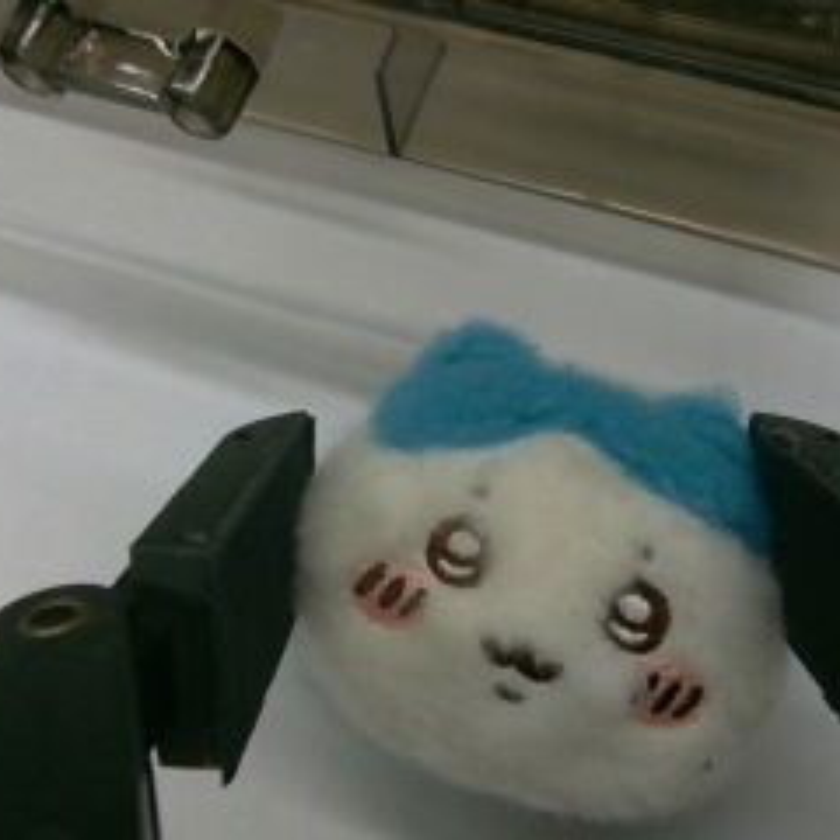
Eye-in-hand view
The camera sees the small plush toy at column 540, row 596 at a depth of 7 centimetres.
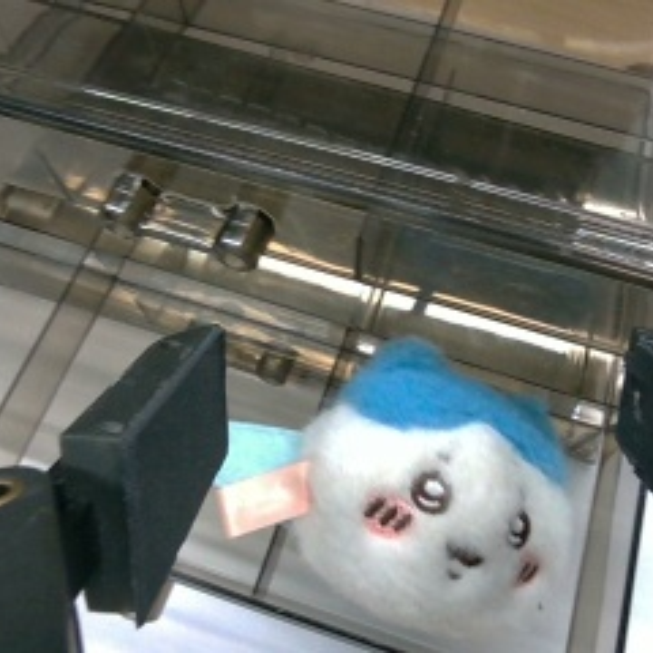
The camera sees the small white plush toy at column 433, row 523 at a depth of 11 centimetres.
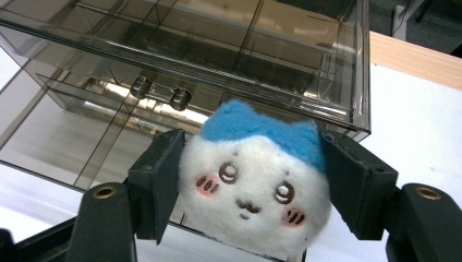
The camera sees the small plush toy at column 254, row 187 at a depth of 7 centimetres.
